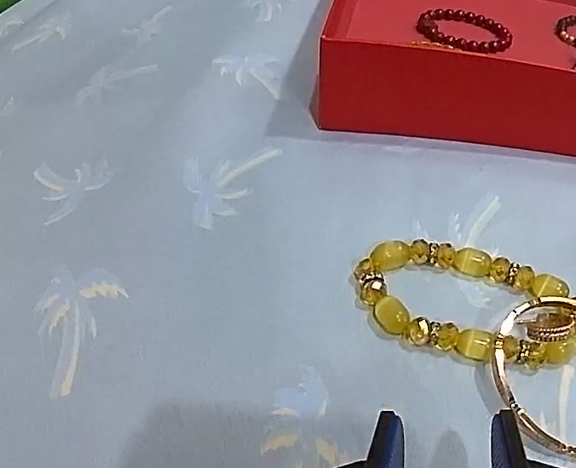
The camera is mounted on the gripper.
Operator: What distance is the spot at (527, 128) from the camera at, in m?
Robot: Around 0.223 m.
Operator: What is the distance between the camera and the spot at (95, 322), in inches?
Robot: Its depth is about 7.3 in.
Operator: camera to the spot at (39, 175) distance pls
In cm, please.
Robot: The depth is 24.6 cm.
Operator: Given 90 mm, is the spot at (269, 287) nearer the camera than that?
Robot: no
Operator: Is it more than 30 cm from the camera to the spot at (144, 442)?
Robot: no
